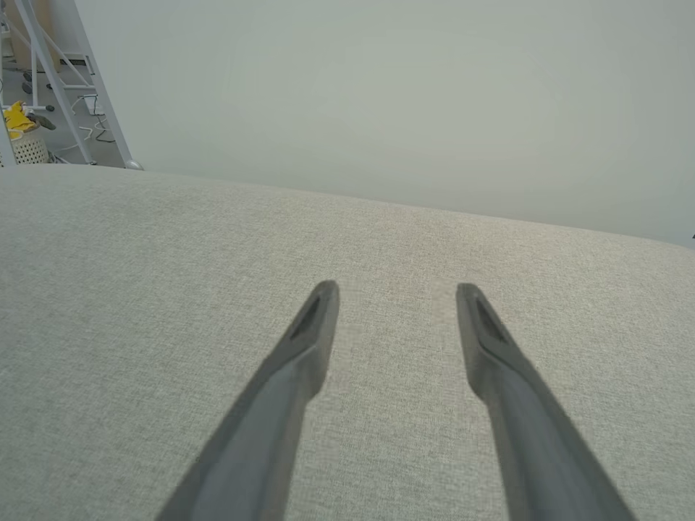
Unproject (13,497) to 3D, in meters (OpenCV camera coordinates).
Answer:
(-0.183, 0.130, 0.201)

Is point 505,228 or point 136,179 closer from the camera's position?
point 505,228

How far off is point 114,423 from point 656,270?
1.641 feet

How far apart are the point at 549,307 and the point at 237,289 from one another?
0.27m

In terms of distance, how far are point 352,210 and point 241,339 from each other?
0.732 feet

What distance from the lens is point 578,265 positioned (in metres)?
0.35

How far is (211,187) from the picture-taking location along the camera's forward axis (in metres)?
0.49

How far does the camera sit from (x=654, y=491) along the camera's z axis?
183 mm

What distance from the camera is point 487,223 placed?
425 mm

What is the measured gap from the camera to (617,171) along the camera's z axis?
1.740 ft

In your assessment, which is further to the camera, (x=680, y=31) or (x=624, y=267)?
(x=680, y=31)

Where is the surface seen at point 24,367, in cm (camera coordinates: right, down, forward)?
(-22.4, 7.4, 26.0)

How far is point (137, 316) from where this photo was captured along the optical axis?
0.29 m

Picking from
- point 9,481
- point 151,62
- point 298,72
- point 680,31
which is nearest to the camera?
point 9,481

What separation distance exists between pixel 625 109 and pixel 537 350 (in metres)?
0.45

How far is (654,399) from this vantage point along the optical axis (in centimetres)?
22.6

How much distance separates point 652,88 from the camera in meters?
0.45

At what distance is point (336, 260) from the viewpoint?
34.3 centimetres

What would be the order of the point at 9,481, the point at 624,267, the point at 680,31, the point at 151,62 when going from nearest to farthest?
the point at 9,481 < the point at 624,267 < the point at 680,31 < the point at 151,62

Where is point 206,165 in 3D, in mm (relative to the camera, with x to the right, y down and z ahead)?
(-297, -203, 782)

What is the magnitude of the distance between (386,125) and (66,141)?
5.336 feet

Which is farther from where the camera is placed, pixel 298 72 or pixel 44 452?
pixel 298 72

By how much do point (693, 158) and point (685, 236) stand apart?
0.15m
